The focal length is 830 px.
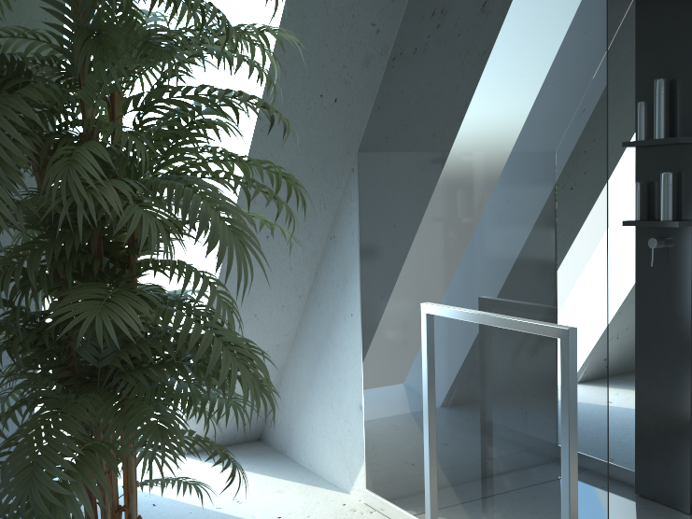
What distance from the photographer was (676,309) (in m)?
3.06

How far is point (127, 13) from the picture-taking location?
1.88m

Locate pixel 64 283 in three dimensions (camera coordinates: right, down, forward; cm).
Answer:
(-62, 5, 182)

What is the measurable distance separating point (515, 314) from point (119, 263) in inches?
46.8

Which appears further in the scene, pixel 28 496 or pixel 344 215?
pixel 344 215

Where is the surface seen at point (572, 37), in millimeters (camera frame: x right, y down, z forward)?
(583, -570, 2152)

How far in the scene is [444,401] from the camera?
2742mm

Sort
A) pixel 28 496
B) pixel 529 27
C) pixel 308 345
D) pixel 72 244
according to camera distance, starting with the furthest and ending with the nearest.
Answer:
pixel 308 345 > pixel 529 27 > pixel 72 244 > pixel 28 496

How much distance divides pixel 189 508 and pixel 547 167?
194cm

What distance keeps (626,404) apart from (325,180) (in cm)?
152

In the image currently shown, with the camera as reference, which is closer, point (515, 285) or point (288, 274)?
point (515, 285)

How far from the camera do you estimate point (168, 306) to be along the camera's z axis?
165 cm

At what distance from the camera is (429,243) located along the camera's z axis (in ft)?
9.04

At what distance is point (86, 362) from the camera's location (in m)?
1.79

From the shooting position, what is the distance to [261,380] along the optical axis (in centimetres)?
167

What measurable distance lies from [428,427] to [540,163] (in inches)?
35.3

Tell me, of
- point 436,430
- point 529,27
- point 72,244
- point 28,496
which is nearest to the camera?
point 28,496

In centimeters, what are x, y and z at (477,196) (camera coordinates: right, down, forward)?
(40, -19, 252)

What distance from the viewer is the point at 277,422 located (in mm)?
3915

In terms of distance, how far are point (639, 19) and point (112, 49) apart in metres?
2.21

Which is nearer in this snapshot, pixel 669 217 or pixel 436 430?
pixel 436 430

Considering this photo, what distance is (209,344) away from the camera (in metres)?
1.54

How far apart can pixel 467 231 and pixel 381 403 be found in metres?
0.84
